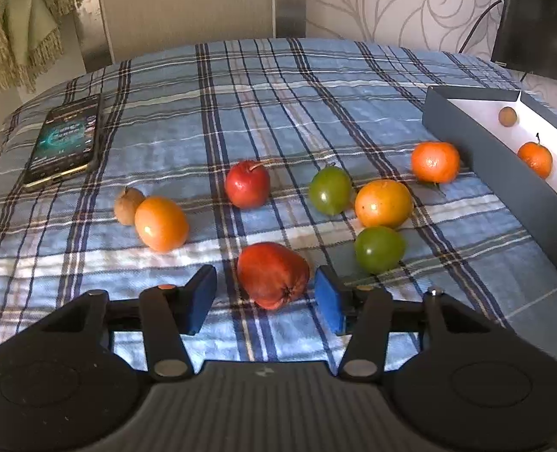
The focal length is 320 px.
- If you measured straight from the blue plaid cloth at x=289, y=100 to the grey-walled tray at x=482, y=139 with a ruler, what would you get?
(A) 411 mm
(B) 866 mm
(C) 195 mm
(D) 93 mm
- C
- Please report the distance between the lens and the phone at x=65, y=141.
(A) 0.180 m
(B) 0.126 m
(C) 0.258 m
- C
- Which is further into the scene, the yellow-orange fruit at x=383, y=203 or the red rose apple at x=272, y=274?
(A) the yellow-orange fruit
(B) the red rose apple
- A
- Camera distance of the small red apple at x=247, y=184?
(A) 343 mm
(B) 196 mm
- B
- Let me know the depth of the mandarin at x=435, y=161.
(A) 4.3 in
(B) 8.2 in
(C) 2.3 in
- B
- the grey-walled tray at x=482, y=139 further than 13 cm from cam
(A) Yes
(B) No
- A
